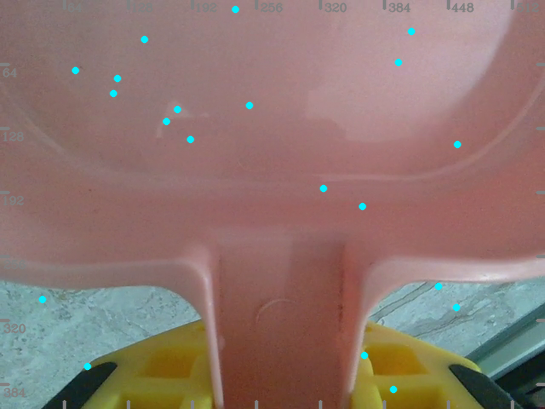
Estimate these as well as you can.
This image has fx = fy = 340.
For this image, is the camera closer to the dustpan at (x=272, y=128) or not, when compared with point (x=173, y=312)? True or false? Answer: true
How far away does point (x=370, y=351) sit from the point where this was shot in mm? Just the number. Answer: 68
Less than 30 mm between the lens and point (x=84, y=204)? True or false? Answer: false
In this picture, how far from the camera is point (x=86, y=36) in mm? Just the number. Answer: 71
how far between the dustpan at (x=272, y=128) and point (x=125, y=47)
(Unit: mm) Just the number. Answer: 37
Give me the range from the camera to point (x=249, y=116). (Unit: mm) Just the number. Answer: 79
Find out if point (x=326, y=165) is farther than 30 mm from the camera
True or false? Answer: true
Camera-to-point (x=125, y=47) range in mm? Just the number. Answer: 72
